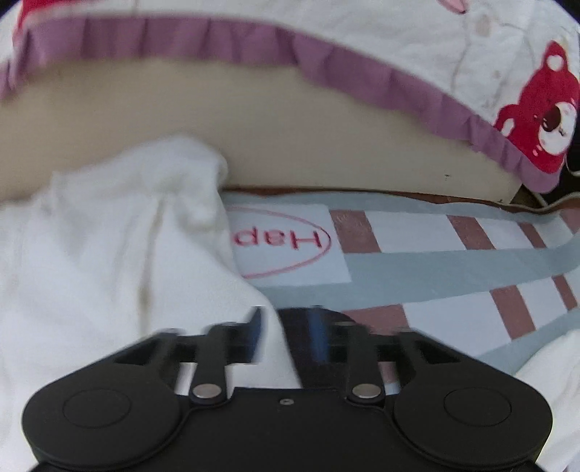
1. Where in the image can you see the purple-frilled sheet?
(x=218, y=40)
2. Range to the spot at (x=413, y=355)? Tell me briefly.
Looks like 7.0 centimetres.
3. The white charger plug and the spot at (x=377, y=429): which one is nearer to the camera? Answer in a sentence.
This image doesn't seem to have a white charger plug in it.
